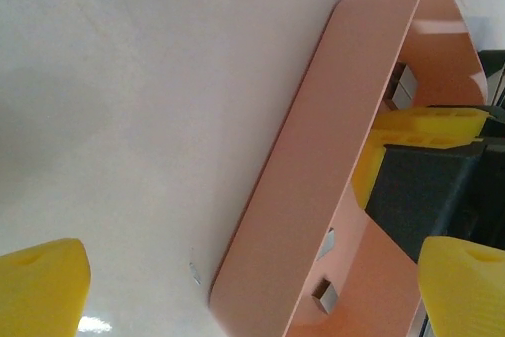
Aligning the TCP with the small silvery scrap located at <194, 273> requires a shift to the left.
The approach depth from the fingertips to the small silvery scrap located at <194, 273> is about 0.045 m.
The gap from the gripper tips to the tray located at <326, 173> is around 0.062 m.
